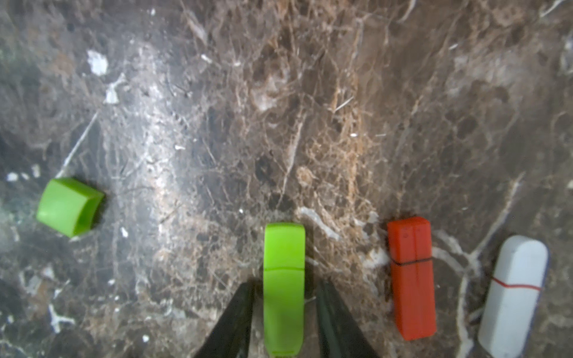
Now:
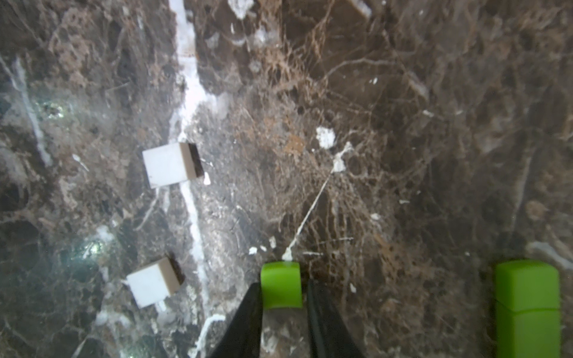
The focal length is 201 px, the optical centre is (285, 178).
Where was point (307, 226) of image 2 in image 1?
[75, 159]
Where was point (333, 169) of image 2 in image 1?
[105, 100]
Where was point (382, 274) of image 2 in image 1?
[155, 221]
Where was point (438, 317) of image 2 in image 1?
[211, 272]
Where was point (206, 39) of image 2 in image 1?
out of view
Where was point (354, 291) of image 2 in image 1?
[125, 235]
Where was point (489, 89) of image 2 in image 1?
[266, 46]
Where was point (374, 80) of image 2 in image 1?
[152, 12]
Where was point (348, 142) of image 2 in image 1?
[123, 73]
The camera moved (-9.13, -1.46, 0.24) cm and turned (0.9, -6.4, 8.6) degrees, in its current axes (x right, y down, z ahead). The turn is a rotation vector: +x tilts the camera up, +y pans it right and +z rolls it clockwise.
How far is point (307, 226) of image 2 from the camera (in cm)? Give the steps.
Same point in image 1: (75, 159)
Lens distortion: small
Corrected for the turn = (75, 159) rotated by (-0.9, 6.4, -8.6) degrees = (117, 191)
Shift in x = 117 - 307 = -190 px
Pixels from centre = 117 - 285 = -168 px
Depth = (focal length * move right - pixels from centre * move ahead) / shift = (201 * (-9.13) - (-168) * 0.24) / (-190) = (-1835.13 - (-40.32)) / (-190) = -1794.81 / (-190) = 9.4 cm
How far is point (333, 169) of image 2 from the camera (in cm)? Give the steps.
Same point in image 1: (105, 100)
Lens distortion: small
Corrected for the turn = (105, 100) rotated by (-0.9, 6.4, -8.6) degrees = (134, 134)
Shift in x = 134 - 333 = -199 px
Pixels from centre = 134 - 285 = -151 px
Depth = (focal length * move right - pixels from centre * move ahead) / shift = (201 * (-9.13) - (-151) * 0.24) / (-199) = (-1835.13 - (-36.24)) / (-199) = -1798.89 / (-199) = 9.0 cm
